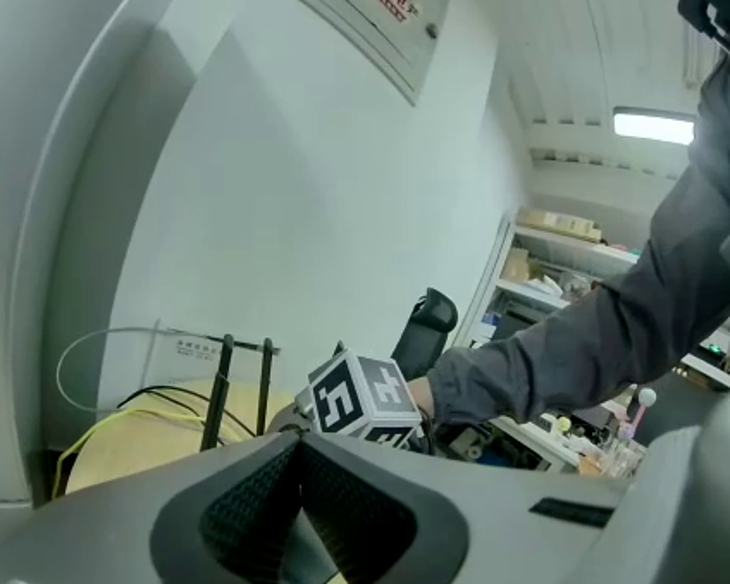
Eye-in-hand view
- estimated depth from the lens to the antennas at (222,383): 6.6 inches
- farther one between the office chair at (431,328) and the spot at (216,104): the office chair at (431,328)
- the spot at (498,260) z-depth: 78.8 inches
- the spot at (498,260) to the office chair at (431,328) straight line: 41.5 inches
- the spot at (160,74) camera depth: 13.3 inches
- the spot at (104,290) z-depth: 13.5 inches
